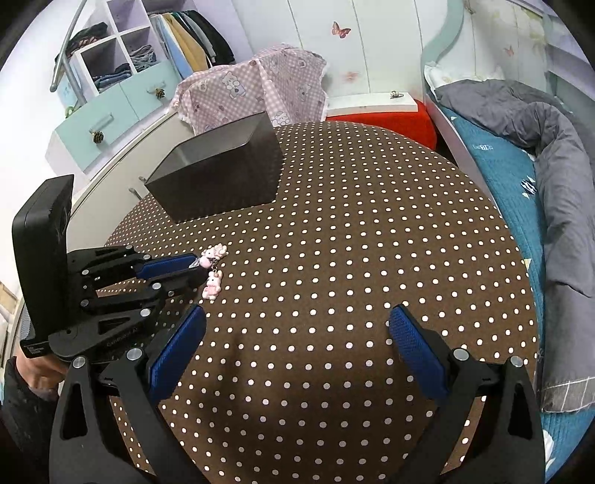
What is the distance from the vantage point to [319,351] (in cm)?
12.6

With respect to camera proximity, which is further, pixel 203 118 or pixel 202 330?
pixel 203 118

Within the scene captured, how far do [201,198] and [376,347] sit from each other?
0.21m

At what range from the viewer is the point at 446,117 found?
840mm

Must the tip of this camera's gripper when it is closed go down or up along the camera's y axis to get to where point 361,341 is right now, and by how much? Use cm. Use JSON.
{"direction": "down", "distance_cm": 2.2}

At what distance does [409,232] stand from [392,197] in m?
0.04

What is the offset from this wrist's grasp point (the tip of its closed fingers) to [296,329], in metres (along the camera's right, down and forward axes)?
(-0.001, 0.019, 0.011)

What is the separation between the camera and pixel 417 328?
0.08 metres

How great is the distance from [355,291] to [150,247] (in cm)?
25.0

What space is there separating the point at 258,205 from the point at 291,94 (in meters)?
0.98

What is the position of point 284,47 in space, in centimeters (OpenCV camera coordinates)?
(-7.1, -120.6, 103.4)

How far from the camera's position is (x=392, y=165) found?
0.712ft

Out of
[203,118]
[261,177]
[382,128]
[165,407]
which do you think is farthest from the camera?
[203,118]

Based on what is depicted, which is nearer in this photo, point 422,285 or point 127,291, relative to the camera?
point 422,285

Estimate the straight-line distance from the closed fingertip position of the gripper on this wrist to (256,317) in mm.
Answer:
41

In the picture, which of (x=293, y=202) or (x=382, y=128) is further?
(x=382, y=128)

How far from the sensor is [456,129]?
0.74m

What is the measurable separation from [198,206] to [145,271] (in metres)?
0.10

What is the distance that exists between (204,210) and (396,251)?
7.91 inches

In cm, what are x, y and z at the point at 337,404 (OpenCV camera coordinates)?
(2.3, 8.9, 10.2)

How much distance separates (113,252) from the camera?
161 millimetres

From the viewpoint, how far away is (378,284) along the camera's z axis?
0.14 metres

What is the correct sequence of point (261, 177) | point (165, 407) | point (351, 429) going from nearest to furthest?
point (351, 429) < point (165, 407) < point (261, 177)

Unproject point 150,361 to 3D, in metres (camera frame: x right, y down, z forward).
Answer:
(-0.052, 0.042, 0.061)

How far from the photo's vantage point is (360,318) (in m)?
0.13

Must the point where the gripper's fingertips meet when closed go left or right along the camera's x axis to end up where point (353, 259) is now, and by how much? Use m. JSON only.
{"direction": "right", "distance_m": 0.040}

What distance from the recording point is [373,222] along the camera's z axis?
177 millimetres
